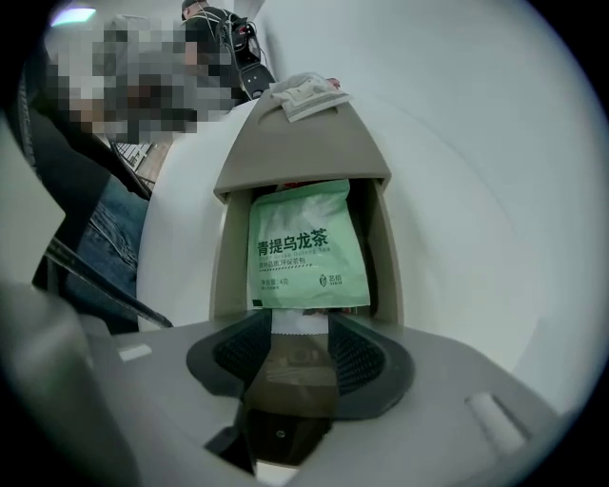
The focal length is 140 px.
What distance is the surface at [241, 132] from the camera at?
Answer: Maybe 11.6 cm.
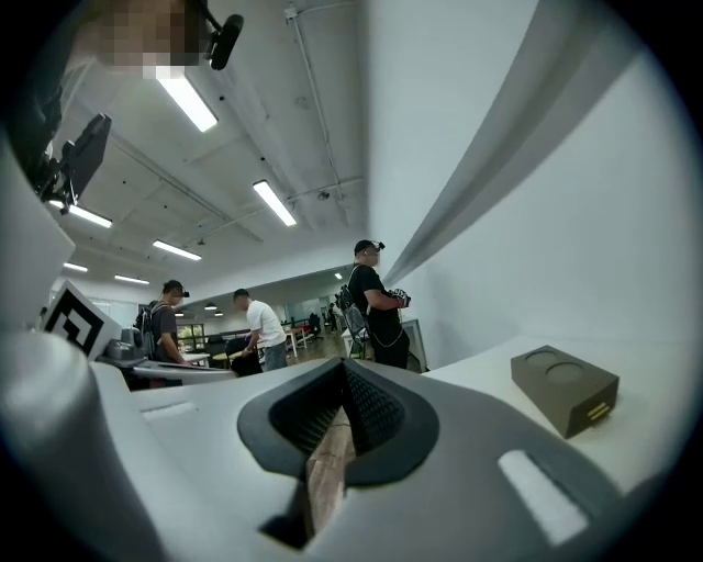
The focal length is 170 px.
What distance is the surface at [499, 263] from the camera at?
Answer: Maybe 61.3 cm.
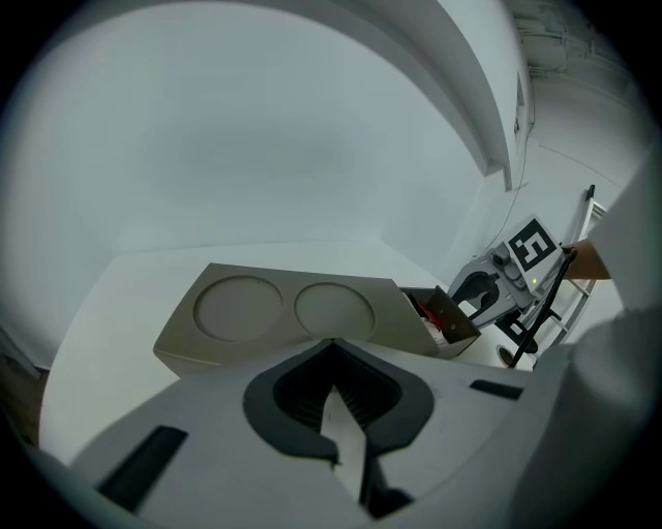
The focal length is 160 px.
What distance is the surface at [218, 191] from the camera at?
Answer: Maybe 26.8 cm.
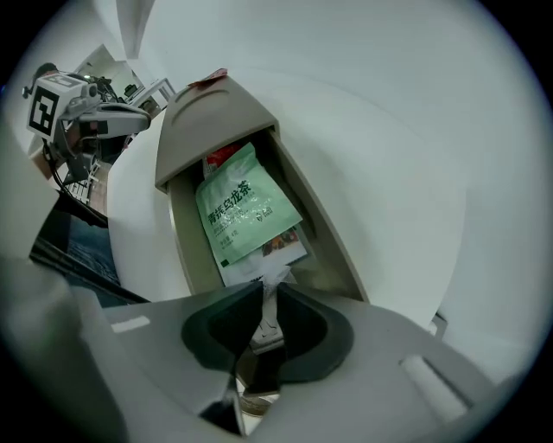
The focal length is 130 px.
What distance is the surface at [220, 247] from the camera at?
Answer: Maybe 12.1 cm.
